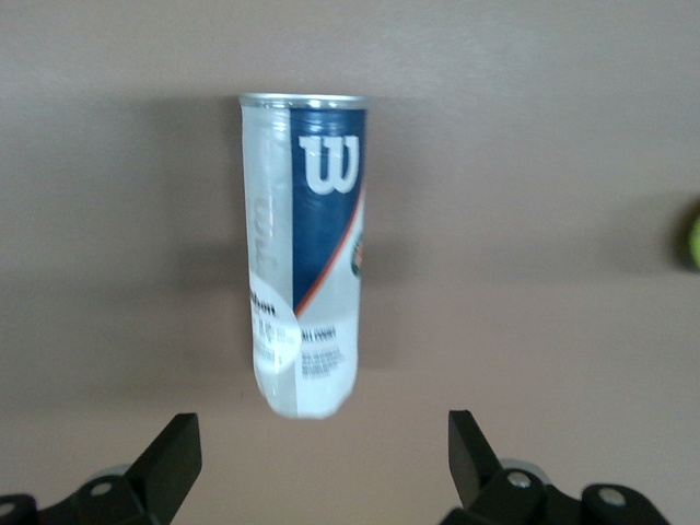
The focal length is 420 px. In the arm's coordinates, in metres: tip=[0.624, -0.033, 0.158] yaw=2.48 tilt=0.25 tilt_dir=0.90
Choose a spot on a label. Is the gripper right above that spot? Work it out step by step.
Label: pixel (328, 209)
Spot straight below the gripper: (333, 307)
Error right in the picture ≈ 0.000 m
Error up in the picture ≈ 0.059 m
Picture right, in the arm's axes = (cos(yaw), sin(yaw)) = (cos(2.48), sin(2.48)) = (-0.789, 0.614)
Picture up, in the arm's axes = (-sin(yaw), cos(yaw)) = (-0.614, -0.789)
Move = error right · picture right + error up · picture up = 0.000 · (-0.789, 0.614) + 0.059 · (-0.614, -0.789) = (-0.036, -0.047) m
Target = tip + move = (0.624, -0.033) + (-0.036, -0.047) = (0.588, -0.080) m
Length of the move = √((-0.036)² + (-0.047)²) = 0.059 m
Lined up (within 0.02 m)? 0.059 ≥ 0.02, so no
